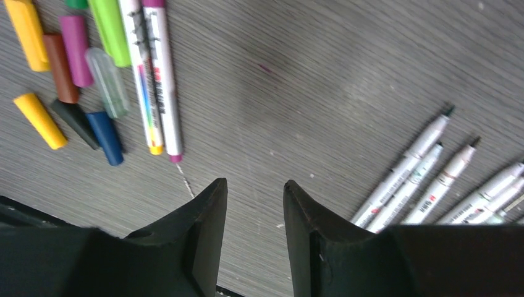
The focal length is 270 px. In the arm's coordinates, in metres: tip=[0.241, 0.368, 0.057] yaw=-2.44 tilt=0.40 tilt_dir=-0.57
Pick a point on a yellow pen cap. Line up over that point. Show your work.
Yellow pen cap: pixel (28, 103)
Going straight down, the gripper lands at: (262, 148)
Offset right in the picture ≈ -0.159 m
Offset up in the picture ≈ 0.030 m
Picture right, in the arm's axes = (cos(yaw), sin(yaw)) = (cos(-2.44), sin(-2.44)) = (-0.764, -0.645)
Picture up, in the arm's axes = (-sin(yaw), cos(yaw)) = (0.645, -0.764)
Move = offset right · picture right + offset up · picture up = -0.159 · (-0.764, -0.645) + 0.030 · (0.645, -0.764) = (0.141, 0.080) m
New position = tip + move = (0.241, 0.368) + (0.141, 0.080) = (0.382, 0.448) m
Distance to move = √(0.141² + 0.080²) = 0.162 m
Lined up before moving (within 0.02 m)? 0.162 ≥ 0.02, so no
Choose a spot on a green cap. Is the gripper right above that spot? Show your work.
Green cap: pixel (108, 26)
Going straight down, the gripper lands at: (262, 148)
Offset right in the picture ≈ -0.085 m
Offset up in the picture ≈ 0.078 m
Picture right, in the arm's axes = (cos(yaw), sin(yaw)) = (cos(-2.44), sin(-2.44)) = (-0.764, -0.645)
Picture up, in the arm's axes = (-sin(yaw), cos(yaw)) = (0.645, -0.764)
Move = offset right · picture right + offset up · picture up = -0.085 · (-0.764, -0.645) + 0.078 · (0.645, -0.764) = (0.115, -0.005) m
New position = tip + move = (0.241, 0.368) + (0.115, -0.005) = (0.356, 0.363) m
Distance to move = √(0.115² + (-0.005)²) = 0.115 m
Lined up (within 0.02 m)? 0.115 ≥ 0.02, so no
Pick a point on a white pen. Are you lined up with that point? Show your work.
White pen: pixel (413, 154)
Going straight down, the gripper lands at: (262, 148)
Offset right in the picture ≈ 0.098 m
Offset up in the picture ≈ 0.005 m, after correcting for the viewing angle (in raw pixels, the point is below the landing spot)
Picture right, in the arm's axes = (cos(yaw), sin(yaw)) = (cos(-2.44), sin(-2.44)) = (-0.764, -0.645)
Picture up, in the arm's axes = (-sin(yaw), cos(yaw)) = (0.645, -0.764)
Move = offset right · picture right + offset up · picture up = 0.098 · (-0.764, -0.645) + 0.005 · (0.645, -0.764) = (-0.072, -0.067) m
New position = tip + move = (0.241, 0.368) + (-0.072, -0.067) = (0.169, 0.301) m
Distance to move = √((-0.072)² + (-0.067)²) = 0.098 m
Lined up (within 0.02 m)? 0.098 ≥ 0.02, so no
